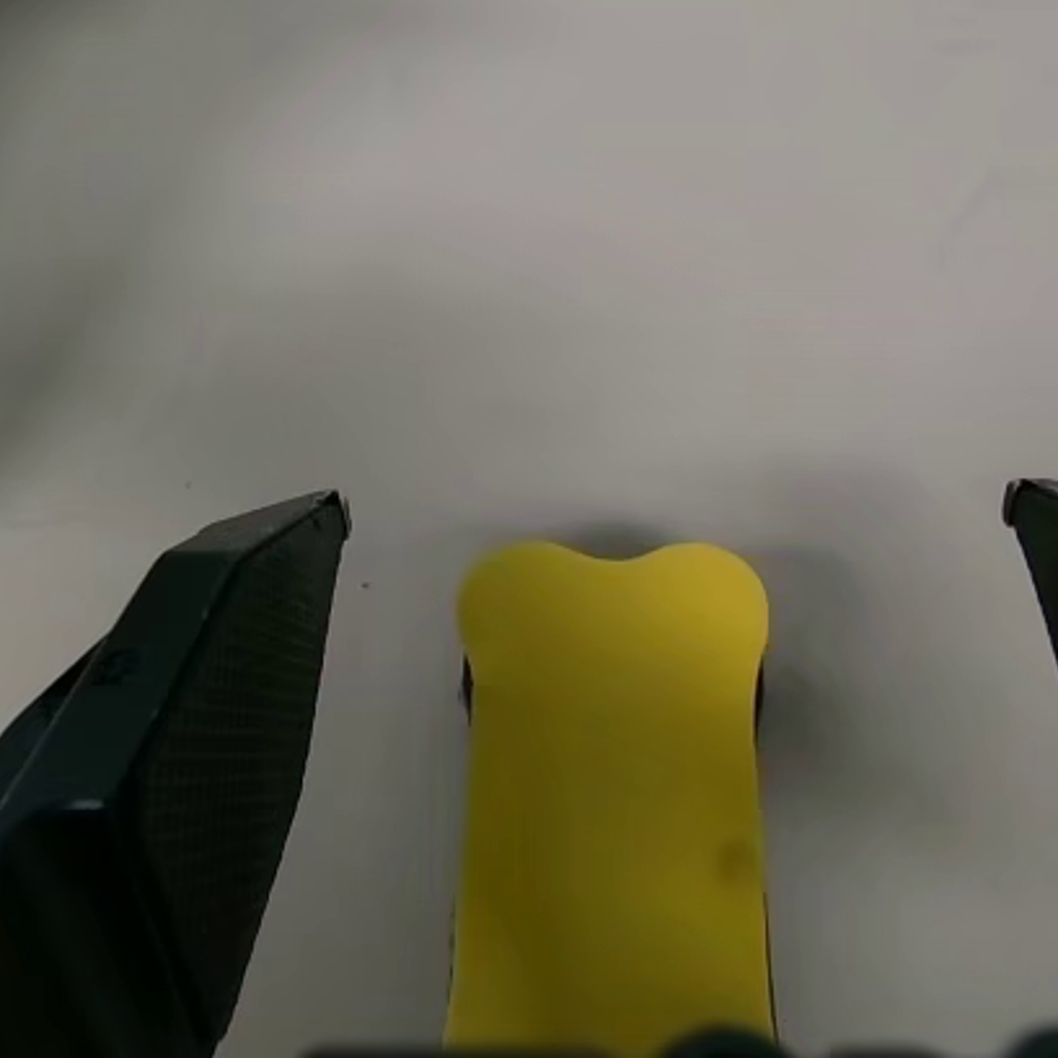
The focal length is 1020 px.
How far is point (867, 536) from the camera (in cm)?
13.6
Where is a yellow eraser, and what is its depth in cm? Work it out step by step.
Position in the image: (614, 787)
Edges: (466, 800), (759, 800)
Size in pixels = 759 - 466 = 293 px
True size ≈ 3.1 cm
Depth = focal length × true size / size in pixels = 1020 × 3.1 / 293 = 10.8 cm
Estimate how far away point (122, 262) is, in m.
0.155
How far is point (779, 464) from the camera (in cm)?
14.2
